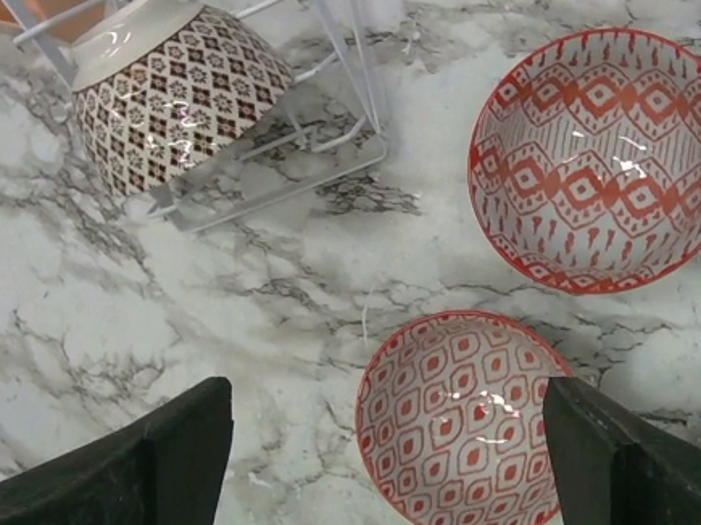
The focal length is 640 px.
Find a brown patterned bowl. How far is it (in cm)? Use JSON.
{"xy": [176, 78], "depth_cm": 27.4}
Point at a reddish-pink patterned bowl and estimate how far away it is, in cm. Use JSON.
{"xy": [452, 440], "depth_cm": 36.3}
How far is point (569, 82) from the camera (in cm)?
31.1
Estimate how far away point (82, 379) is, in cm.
47.0
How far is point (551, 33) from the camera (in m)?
0.342
